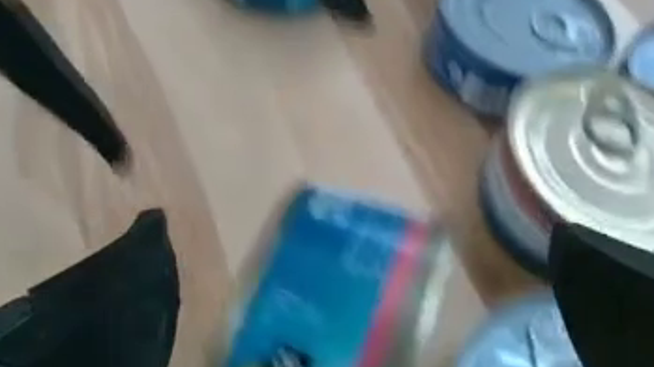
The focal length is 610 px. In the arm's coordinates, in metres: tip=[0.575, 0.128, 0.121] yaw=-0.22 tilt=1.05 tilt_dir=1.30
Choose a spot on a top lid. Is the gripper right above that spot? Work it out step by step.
Top lid: pixel (621, 163)
Where the gripper would land: (348, 330)
Error right in the picture ≈ 0.113 m
Error up in the picture ≈ 0.086 m
Picture right, in the arm's axes = (cos(yaw), sin(yaw)) = (cos(-0.22), sin(-0.22)) = (0.976, -0.218)
Picture up, in the arm's axes = (-sin(yaw), cos(yaw)) = (0.218, 0.976)
Move = error right × picture right + error up × picture up = 0.113 × (0.976, -0.218) + 0.086 × (0.218, 0.976) = (0.129, 0.059) m
Goal = tip + move = (0.575, 0.128) + (0.129, 0.059) = (0.704, 0.187) m
Distance to move = √(0.129² + 0.059²) = 0.142 m
Lined up (within 0.02 m)? 0.142 ≥ 0.02, so no
